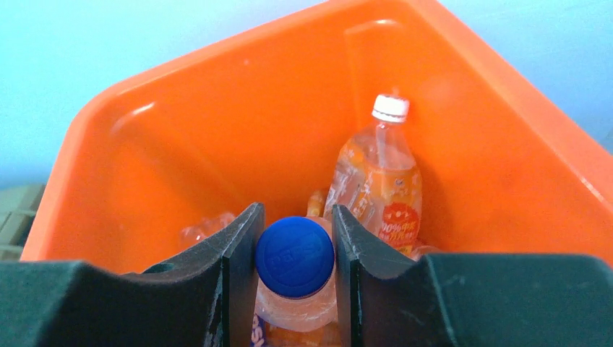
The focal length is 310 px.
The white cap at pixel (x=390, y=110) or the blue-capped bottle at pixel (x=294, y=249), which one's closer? The blue-capped bottle is closer.
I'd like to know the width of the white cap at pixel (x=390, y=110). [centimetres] The white cap at pixel (x=390, y=110): about 3.0 centimetres.
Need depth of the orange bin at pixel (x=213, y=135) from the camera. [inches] Depth: 12.3 inches.
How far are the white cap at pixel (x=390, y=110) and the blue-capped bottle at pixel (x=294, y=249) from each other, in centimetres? Straight line: 20.5 centimetres.
